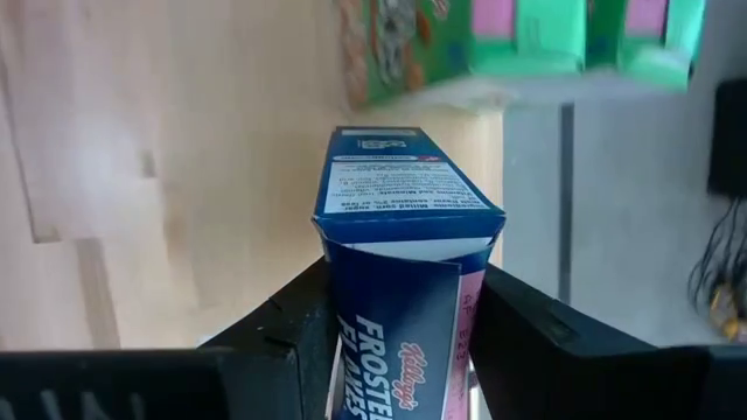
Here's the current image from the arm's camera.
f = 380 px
in-plane offset from the gripper's centerline to the green box near (644,30) (centimeters) = right 7.6 and up 6.7
the green box near (644,30) ahead of fingertips along the approach axis (centimeters) = 3.6
estimated depth of the blue cereal box near (409,222) (centimeters) = 8.0
